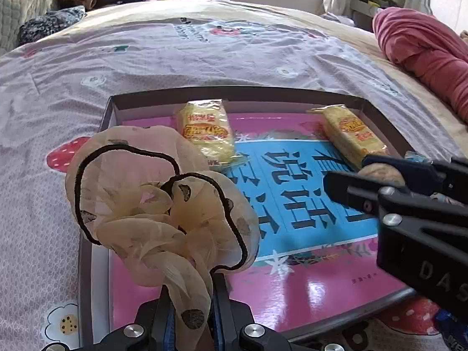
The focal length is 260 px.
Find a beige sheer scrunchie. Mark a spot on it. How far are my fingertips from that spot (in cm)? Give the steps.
Where the fingertips would meet: at (196, 281), depth ≈ 13.1 cm
Beige sheer scrunchie: at (143, 194), depth ≈ 10.4 cm
Forward = object depth − fingertip depth = 10.4 − 13.1 = -2.7 cm
Right of the fingertips ≈ -2.1 cm
Down from the fingertips ≈ -4.3 cm
Total distance = √(forward² + right² + down²) = √((-2.7)² + (-2.1)² + (-4.3)²) = 5.5 cm
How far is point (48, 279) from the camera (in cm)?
14.5
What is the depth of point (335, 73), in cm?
33.7
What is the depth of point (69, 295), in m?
0.142
